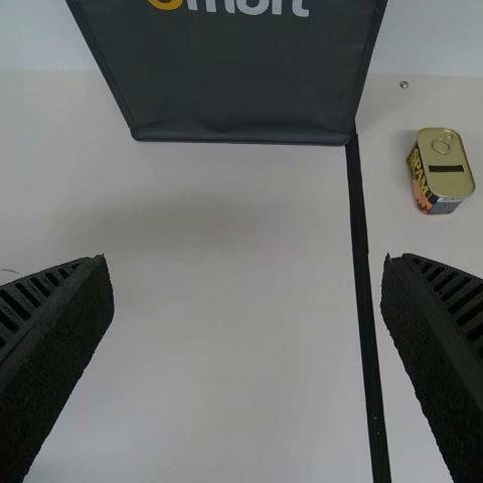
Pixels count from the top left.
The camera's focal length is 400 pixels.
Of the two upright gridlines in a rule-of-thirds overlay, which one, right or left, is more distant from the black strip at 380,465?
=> left
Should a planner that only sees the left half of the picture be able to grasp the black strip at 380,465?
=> no
